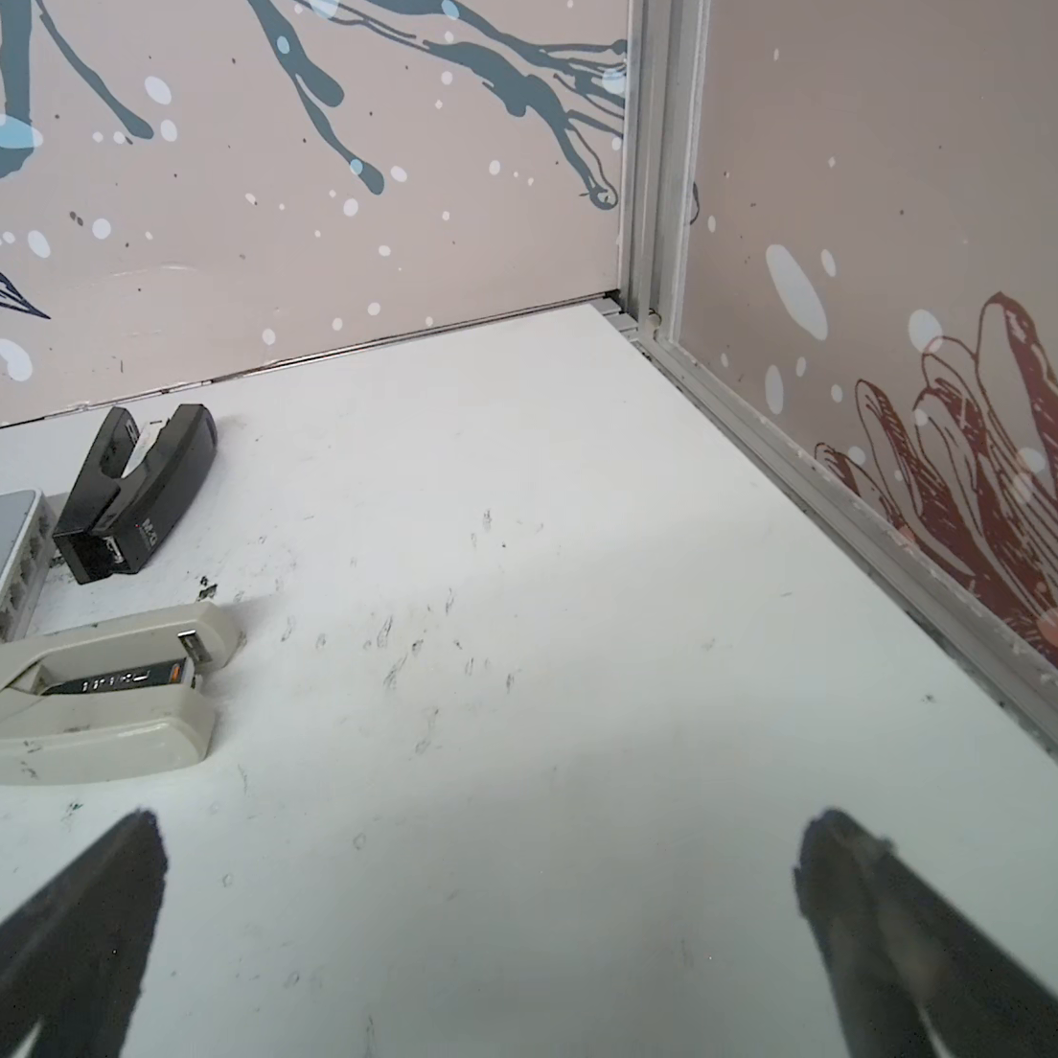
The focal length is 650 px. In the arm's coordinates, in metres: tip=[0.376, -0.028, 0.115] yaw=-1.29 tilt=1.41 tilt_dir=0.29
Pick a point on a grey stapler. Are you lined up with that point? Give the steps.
Grey stapler: pixel (82, 704)
Going straight down, the gripper lands: below the picture
Gap right in the picture ≈ -0.138 m
Gap up in the picture ≈ 0.084 m
Picture right, in the arm's axes = (cos(yaw), sin(yaw)) = (cos(-1.29), sin(-1.29)) = (0.277, -0.961)
Picture up, in the arm's axes = (-sin(yaw), cos(yaw)) = (0.961, 0.277)
Move = gap right · picture right + gap up · picture up = -0.138 · (0.277, -0.961) + 0.084 · (0.961, 0.277) = (0.042, 0.156) m
Target = tip + move = (0.376, -0.028) + (0.042, 0.156) = (0.418, 0.128) m
Length of the move = √(0.042² + 0.156²) = 0.162 m
Lined up (within 0.02 m)? 0.162 ≥ 0.02, so no
